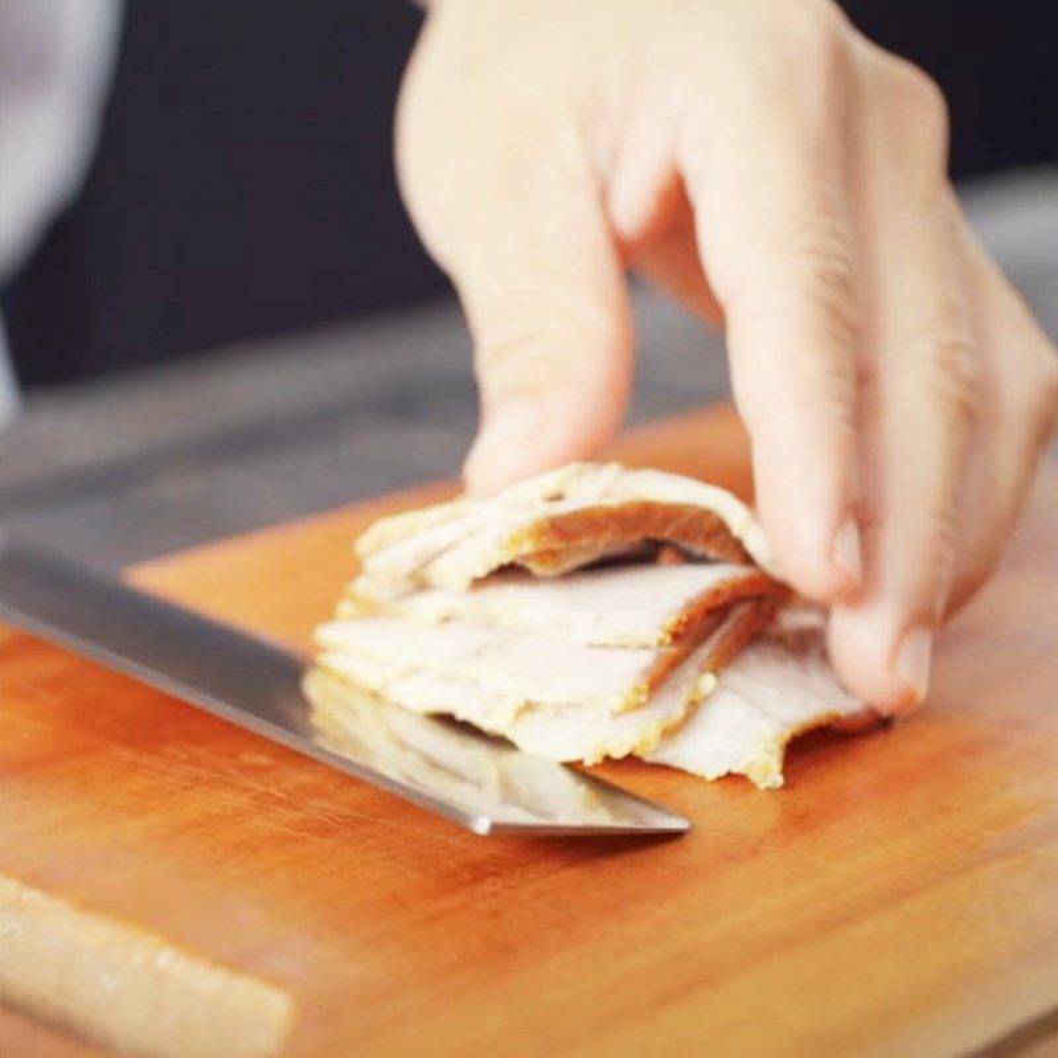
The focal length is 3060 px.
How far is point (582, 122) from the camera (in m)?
0.58
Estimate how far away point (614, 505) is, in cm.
50.2
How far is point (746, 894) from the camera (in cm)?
44.8
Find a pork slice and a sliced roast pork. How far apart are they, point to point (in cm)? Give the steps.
Pork slice: pixel (571, 714), depth ≈ 48.9 cm
Sliced roast pork: pixel (590, 623), depth ≈ 49.8 cm
Gap in the image plane ≈ 1.5 cm
Depth gap = 49.8 − 48.9 = 0.9 cm
Straight-line distance = √(gap in the image plane² + depth gap²) = √(1.5² + 0.9²) = 1.7 cm
